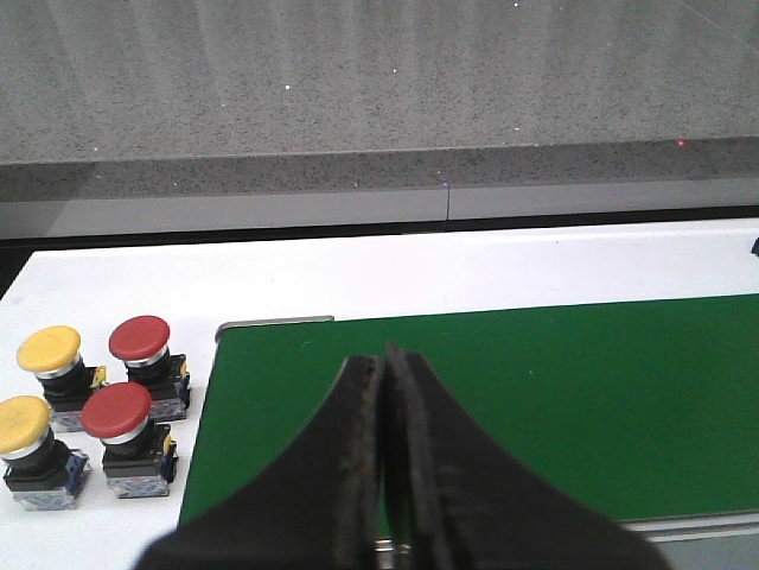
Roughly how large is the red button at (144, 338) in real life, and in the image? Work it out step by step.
Physical size ≈ 3.6 cm
Endpoints: (110, 338), (167, 338)
Size in pixels = 167 - 110 = 57 px
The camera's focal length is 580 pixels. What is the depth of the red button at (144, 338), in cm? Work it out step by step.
Distance = focal length · physical size / size in pixels = 580 · 3.6 / 57 = 36.6 cm
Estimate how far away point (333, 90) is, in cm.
63.3
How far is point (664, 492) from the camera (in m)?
0.295
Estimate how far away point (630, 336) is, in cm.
37.8
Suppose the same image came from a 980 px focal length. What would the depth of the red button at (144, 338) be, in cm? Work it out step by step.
Distance = focal length · physical size / size in pixels = 980 · 3.6 / 57 = 61.9 cm
